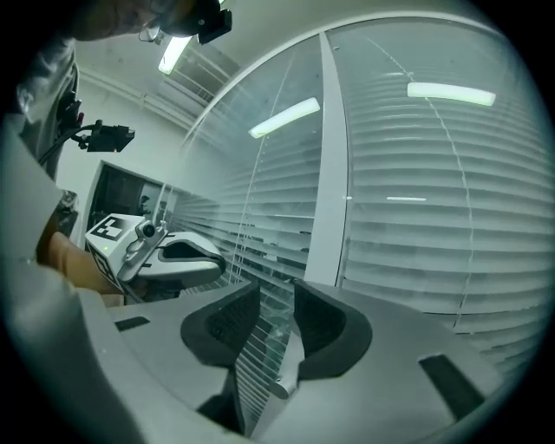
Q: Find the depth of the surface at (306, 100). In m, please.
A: About 0.241 metres.
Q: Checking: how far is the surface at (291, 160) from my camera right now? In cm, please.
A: About 22.3 centimetres.
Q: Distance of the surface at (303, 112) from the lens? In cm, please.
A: About 23.6 centimetres.
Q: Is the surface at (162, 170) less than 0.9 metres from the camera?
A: Nope.
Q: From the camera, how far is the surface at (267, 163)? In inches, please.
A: About 10.4 inches.
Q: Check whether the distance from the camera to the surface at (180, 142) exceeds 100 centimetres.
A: Yep.
